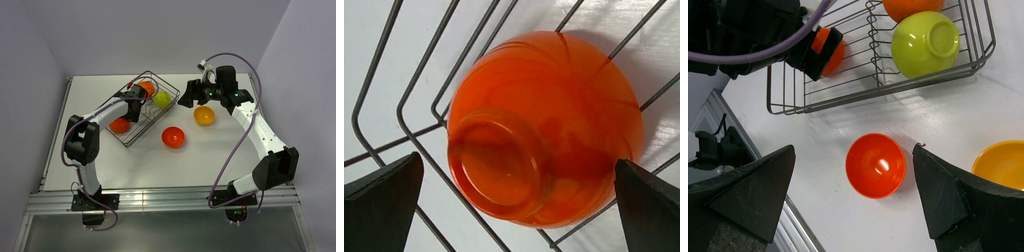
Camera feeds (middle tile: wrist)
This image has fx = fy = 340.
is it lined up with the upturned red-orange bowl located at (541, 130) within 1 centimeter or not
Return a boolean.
false
